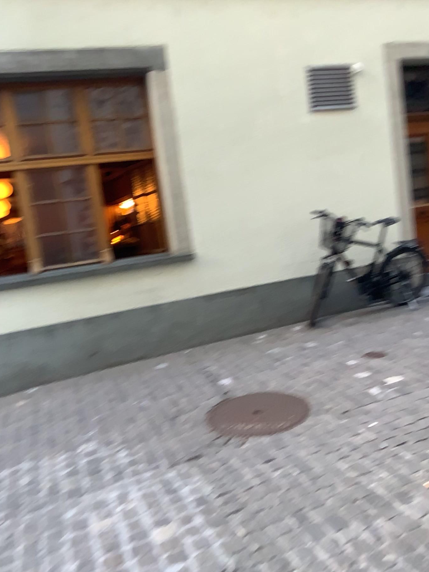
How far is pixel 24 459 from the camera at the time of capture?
10.9 feet

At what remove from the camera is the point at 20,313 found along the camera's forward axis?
4.78 m

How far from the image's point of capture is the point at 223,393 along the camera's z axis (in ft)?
13.0

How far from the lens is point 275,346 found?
500 centimetres

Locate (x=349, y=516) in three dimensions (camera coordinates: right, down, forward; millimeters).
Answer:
(568, 975, 2151)

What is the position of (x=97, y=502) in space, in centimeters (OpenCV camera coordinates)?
(-60, 112, 264)

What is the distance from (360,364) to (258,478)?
5.92 ft

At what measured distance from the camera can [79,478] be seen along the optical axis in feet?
9.65

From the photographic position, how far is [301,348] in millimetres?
4789

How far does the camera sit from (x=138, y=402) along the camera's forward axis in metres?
4.02

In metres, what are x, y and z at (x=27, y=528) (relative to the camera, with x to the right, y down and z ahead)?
(-0.93, 1.21, 2.53)

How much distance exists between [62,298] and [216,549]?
332 cm

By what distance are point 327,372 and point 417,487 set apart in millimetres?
1813

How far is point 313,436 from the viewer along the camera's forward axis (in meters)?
3.00

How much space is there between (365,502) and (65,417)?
8.21 feet

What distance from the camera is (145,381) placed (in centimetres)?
452

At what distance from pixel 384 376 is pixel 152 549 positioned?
2257 millimetres

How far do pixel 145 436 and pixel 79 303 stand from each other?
1.98 meters
